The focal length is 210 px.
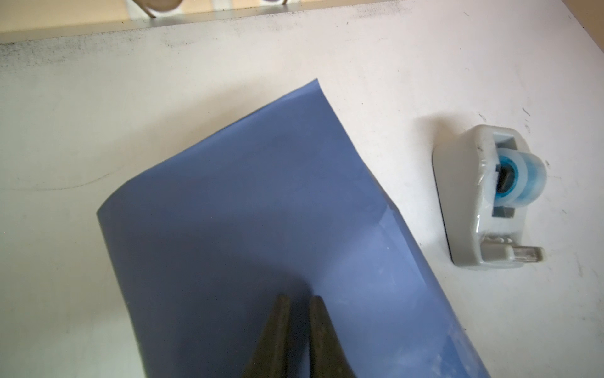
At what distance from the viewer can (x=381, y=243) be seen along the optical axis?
0.099 meters

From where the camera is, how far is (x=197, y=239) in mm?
103

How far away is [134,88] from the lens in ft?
0.642

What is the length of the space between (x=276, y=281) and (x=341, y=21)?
0.288 m

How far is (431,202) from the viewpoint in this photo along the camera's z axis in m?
0.205

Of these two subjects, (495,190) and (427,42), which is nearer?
(495,190)

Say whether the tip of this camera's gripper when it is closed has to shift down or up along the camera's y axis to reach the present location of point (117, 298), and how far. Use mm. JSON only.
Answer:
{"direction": "down", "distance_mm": 23}

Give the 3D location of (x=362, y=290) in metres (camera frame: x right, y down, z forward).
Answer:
(0.027, 0.042, 0.094)

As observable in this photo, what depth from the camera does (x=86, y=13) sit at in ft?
0.700

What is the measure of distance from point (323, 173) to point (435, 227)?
15.2cm

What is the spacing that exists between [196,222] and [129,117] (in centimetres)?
15.0

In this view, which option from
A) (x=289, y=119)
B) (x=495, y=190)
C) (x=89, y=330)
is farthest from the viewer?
(x=495, y=190)

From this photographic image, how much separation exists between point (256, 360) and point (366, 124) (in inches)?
8.15

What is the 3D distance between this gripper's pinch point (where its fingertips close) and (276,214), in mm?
41

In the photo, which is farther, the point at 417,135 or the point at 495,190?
the point at 417,135

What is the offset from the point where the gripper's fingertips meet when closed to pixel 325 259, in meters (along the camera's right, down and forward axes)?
(0.011, -0.020, 0.002)

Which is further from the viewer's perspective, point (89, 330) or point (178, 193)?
point (89, 330)

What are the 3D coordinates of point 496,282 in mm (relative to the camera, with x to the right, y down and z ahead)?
(180, 81, 193)

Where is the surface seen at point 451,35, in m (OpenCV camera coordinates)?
(0.200, -0.190, 0.280)

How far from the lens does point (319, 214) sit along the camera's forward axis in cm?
10.3

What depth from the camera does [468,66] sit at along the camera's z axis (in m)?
0.267

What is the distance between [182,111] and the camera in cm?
19.5

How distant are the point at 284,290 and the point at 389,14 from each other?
0.333 metres

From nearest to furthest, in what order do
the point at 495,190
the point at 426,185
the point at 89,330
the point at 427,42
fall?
the point at 89,330 → the point at 495,190 → the point at 426,185 → the point at 427,42

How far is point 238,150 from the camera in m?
0.117

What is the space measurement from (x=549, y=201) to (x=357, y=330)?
11.28 inches

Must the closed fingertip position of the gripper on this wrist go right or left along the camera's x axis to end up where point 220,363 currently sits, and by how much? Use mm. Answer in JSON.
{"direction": "left", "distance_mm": 34}
